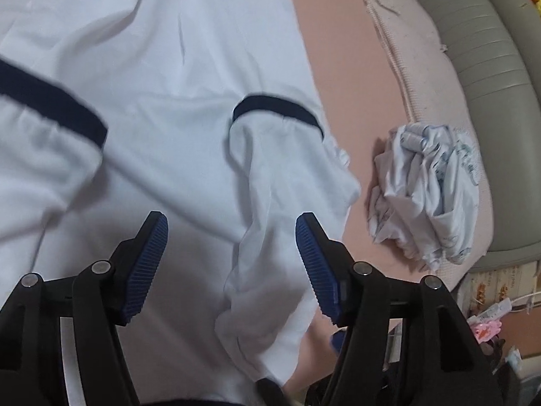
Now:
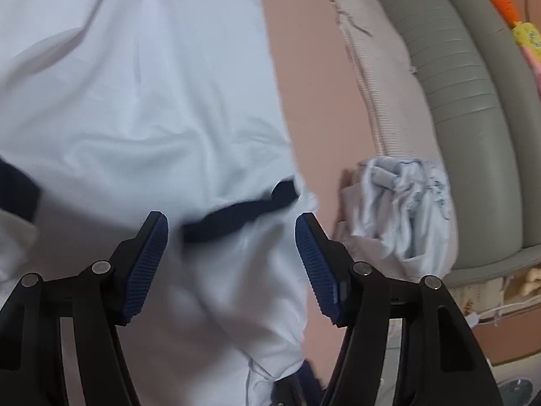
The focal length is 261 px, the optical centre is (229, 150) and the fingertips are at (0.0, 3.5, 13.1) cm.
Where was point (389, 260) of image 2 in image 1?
[420, 219]
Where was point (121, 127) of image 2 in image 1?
[171, 88]
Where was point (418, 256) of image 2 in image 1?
[448, 213]
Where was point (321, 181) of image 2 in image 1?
[352, 142]
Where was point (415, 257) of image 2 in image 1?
[445, 214]
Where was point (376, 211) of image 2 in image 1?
[406, 174]
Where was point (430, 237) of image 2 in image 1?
[458, 195]
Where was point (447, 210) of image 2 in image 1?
[476, 177]
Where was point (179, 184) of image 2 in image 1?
[224, 134]
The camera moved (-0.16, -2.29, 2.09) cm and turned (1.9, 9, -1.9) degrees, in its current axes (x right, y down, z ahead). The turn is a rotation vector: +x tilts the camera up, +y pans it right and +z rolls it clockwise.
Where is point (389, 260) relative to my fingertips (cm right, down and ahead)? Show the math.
Same point in image 1: (420, 219)
Lens distortion: too large to triangulate
Depth by eye: about 17.9 cm
Right of the camera: about 13.8 cm
Down from the camera: about 9.5 cm
Offset = (right, down, depth) - fingertips = (13.8, 9.5, 17.9) - (0.0, 3.5, 13.1) = (13.8, 6.0, 4.8) cm
Between the fingers? no
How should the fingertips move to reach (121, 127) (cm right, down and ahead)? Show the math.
Same point in image 1: (171, 88)
Lens distortion: small
Corrected for the turn = (171, 88) rotated by (-1.9, -9, 1.9) degrees = (129, 92)
Disparity in y = 92 - 127 = -35 px
Pixels from centre = 92 - 150 = -58 px
Depth = (focal length * move down - pixels from centre * move ahead) / disparity = (261 * (-2.29) - (-58) * 2.09) / (-35) = (-597.69 - (-121.22)) / (-35) = -476.47 / (-35) = 13.6 cm
Right of the camera: about -6.0 cm
Down from the camera: about -1.3 cm
Offset = (right, down, depth) - fingertips = (-6.0, -1.3, 13.6) - (0.0, 3.5, 13.1) = (-6.0, -4.8, 0.5) cm
Between the fingers? no
